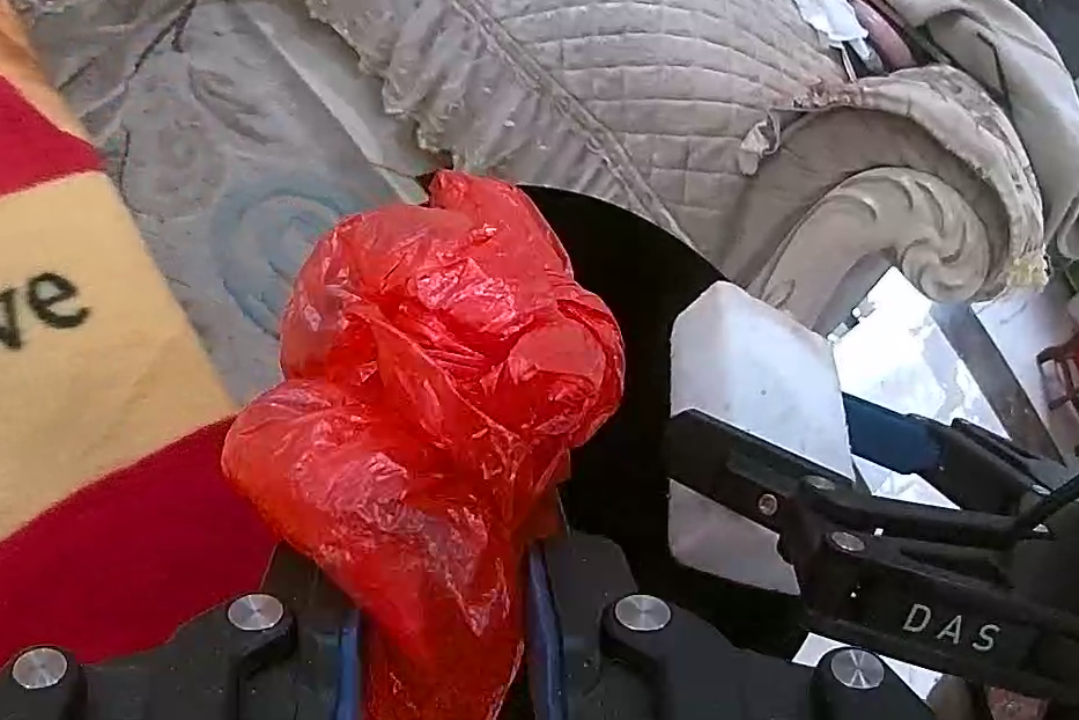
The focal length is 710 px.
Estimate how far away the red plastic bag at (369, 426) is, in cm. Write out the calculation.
Actual span ≈ 4.4 cm
Edge pixels: (273, 390), (547, 494)
Apparent span = √((547 - 273)² + (494 - 390)²) = 293 px
Distance = focal length · actual span / apparent span = 710 · 4.4 / 293 = 10.7 cm
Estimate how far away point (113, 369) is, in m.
0.158
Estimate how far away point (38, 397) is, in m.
0.145
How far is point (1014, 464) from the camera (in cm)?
17.0
